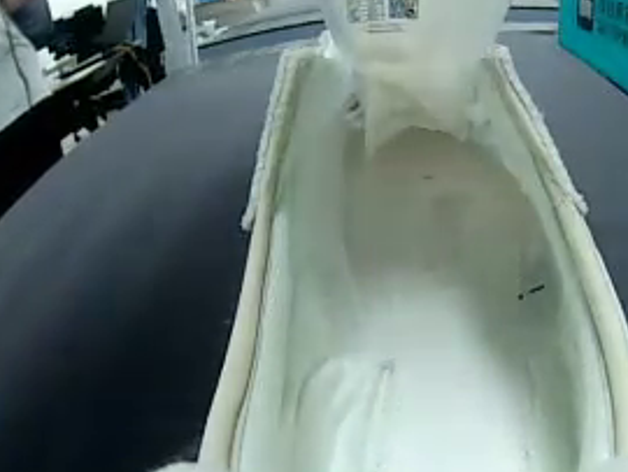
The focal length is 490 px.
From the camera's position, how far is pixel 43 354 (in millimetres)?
241

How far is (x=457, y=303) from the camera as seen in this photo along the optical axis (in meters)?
0.166

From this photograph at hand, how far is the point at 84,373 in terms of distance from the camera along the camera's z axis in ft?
0.716

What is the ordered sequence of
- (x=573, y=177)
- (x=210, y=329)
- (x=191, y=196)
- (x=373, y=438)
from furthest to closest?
(x=191, y=196) → (x=573, y=177) → (x=210, y=329) → (x=373, y=438)

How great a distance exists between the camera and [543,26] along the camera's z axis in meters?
0.720

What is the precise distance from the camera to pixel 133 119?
0.640 m

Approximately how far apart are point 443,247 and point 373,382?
63 mm

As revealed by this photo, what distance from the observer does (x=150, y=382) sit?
20.0 cm

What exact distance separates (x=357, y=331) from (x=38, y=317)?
0.223 m

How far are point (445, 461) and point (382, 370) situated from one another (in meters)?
0.037

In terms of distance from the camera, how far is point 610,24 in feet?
1.332

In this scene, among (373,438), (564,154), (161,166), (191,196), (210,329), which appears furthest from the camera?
(161,166)

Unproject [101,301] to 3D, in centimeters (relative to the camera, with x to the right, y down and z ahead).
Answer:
(-12.7, 3.1, 26.8)

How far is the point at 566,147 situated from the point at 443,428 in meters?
0.252

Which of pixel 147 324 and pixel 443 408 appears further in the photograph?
pixel 147 324

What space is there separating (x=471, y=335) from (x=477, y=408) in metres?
0.028

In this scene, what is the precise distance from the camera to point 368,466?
126mm

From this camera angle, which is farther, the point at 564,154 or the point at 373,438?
the point at 564,154

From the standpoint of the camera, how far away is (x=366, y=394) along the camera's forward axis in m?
0.144

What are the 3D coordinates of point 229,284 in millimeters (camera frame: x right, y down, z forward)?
(-43, 23, 246)

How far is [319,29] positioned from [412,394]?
112.0 centimetres

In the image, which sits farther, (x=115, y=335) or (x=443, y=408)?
(x=115, y=335)

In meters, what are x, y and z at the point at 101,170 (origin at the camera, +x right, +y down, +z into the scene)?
(-0.226, -0.076, 0.480)
